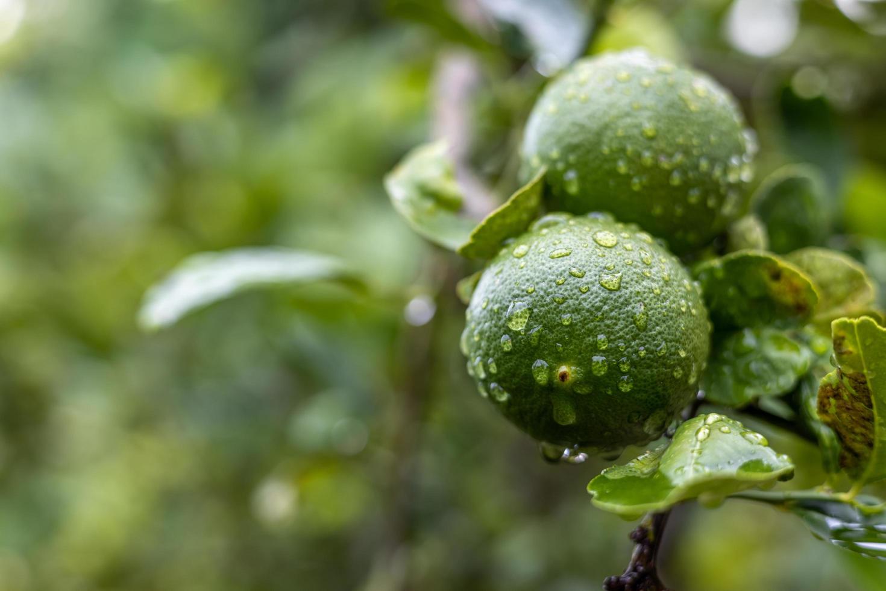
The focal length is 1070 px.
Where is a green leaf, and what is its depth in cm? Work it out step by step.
Location: (234, 280)
Opposite edges: (143, 300), (340, 260)
Span in the image = √((340 − 143)² + (300 − 260)²) = 201 px
Physical span ≈ 5.9 cm
Distance = focal length × physical span ÷ span in the image = 1070 × 5.9 ÷ 201 = 31.4 cm
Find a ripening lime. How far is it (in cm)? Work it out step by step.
Location: (586, 332)
Opposite edges: (476, 288), (697, 379)
Span in the image = √((697 − 476)² + (379 − 288)²) = 239 px
Physical span ≈ 4.8 cm
Distance = focal length × physical span ÷ span in the image = 1070 × 4.8 ÷ 239 = 21.5 cm
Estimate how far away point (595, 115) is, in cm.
24.1
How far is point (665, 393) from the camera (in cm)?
21.4
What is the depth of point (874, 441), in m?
0.22
